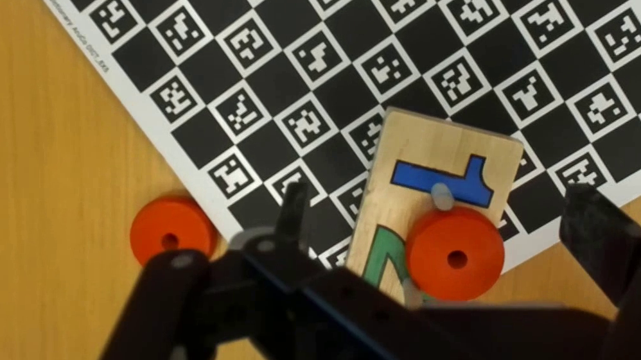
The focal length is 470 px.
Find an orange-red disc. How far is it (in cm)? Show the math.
Pixel: (454, 246)
Edge pixels: (407, 261), (503, 247)
Apparent span = √((503 − 407)² + (261 − 247)²) = 97 px
True span ≈ 3.6 cm
Distance from the camera = focal length × true span / apparent span = 470 × 3.6 / 97 = 17.4 cm
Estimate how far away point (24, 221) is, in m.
0.214
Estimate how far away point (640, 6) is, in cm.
17.5
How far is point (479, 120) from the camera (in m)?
0.188
